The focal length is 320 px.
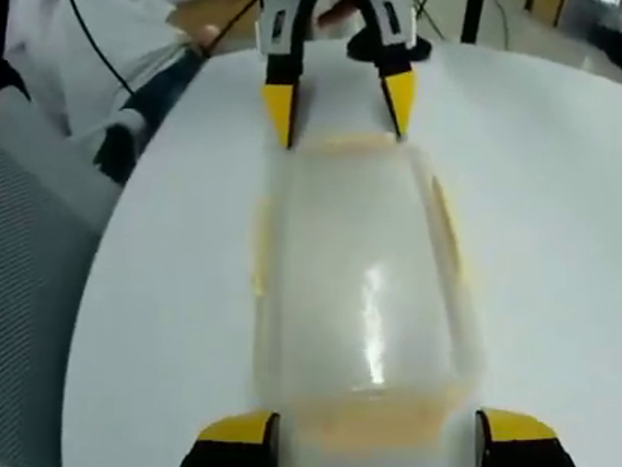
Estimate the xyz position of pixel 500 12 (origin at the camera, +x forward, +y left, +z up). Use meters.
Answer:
(2.903, -2.253, 3.024)

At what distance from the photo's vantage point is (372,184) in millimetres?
212

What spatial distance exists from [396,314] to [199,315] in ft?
0.365

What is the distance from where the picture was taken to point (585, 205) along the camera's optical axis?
179 mm

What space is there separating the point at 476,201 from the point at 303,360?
0.492 ft

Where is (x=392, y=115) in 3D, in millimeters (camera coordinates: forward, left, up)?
(215, -56, 87)

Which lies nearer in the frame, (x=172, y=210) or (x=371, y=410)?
(x=371, y=410)

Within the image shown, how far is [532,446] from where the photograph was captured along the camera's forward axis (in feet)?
0.185

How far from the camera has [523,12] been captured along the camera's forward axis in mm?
3083

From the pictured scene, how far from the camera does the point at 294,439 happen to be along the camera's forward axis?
12.8cm

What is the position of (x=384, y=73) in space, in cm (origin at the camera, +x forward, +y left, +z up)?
(19.6, -4.5, 11.1)

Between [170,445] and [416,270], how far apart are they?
169 mm

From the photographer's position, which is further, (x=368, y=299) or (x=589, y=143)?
(x=589, y=143)

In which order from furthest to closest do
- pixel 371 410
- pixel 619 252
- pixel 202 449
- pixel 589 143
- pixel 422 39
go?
pixel 422 39, pixel 589 143, pixel 619 252, pixel 371 410, pixel 202 449

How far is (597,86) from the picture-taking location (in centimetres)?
30.8

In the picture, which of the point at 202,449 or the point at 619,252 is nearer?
the point at 202,449

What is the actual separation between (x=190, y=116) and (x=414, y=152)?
232 millimetres

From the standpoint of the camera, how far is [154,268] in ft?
0.652

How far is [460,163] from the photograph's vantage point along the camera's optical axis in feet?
0.709

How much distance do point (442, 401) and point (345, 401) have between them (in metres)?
0.046

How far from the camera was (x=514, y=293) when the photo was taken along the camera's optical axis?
0.498ft

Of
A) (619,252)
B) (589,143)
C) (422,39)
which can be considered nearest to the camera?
(619,252)

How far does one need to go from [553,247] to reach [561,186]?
6.8cm
